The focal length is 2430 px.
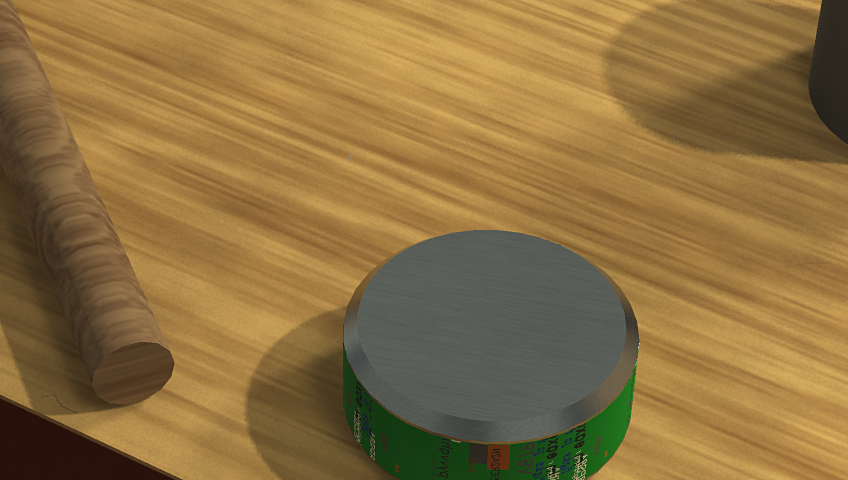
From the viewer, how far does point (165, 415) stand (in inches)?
28.03

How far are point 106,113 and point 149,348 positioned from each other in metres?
0.134

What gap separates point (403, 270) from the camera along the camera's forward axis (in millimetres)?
708

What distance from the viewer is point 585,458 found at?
0.684 metres

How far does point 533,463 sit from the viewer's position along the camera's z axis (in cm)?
67.4

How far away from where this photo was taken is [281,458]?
0.701 meters

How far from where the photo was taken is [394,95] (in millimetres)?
820

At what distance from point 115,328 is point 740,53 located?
0.259 metres

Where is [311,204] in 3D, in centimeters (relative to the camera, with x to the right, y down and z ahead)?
(-3.6, -1.1, 78.0)

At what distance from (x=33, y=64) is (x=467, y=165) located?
145 mm

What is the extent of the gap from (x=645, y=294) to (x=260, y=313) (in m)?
0.119

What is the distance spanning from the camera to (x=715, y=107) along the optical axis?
2.688ft

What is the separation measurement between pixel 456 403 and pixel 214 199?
14.6 cm

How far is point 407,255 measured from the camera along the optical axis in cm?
71.3

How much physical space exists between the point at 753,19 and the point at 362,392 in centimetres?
24.9

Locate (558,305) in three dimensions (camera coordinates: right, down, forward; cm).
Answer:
(3.9, 1.9, 69.9)

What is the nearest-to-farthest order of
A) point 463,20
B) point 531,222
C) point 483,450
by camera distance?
point 483,450 → point 531,222 → point 463,20

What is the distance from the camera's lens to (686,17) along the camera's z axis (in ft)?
2.805

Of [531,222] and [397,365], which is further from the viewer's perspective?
[531,222]

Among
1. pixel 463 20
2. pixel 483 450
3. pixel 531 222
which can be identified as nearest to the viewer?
pixel 483 450

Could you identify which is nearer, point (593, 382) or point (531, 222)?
point (593, 382)

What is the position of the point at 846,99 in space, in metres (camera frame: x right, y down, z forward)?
(0.139, -0.046, 0.797)
